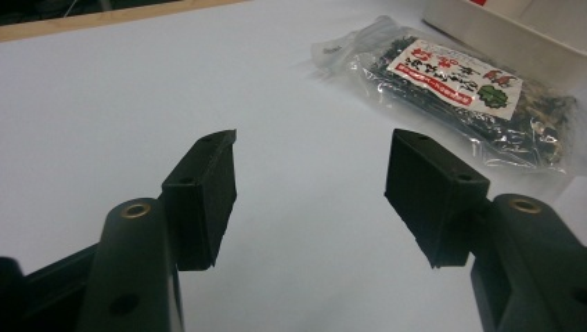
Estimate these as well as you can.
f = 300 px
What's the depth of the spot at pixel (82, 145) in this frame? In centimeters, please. 21.7 centimeters.
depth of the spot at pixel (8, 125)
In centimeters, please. 22.1 centimeters.
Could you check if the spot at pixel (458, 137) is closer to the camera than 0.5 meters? Yes.
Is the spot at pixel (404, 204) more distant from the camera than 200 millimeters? No.
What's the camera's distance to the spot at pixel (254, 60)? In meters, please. 0.321 meters.
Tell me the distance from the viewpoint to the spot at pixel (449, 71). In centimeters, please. 30.9 centimeters.
